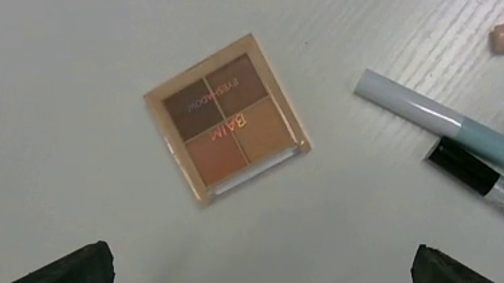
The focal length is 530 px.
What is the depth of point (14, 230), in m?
0.309
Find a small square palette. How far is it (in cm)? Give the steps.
Position in the image: (224, 117)
Opposite edges: (197, 65), (255, 176)
Size in pixels = sqrt((255 - 197)^2 + (176 - 65)^2) = 125 px
True size: about 6.6 cm
Distance = focal length * true size / size in pixels = 530 * 6.6 / 125 = 28.0 cm
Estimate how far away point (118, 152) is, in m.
0.296
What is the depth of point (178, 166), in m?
0.290
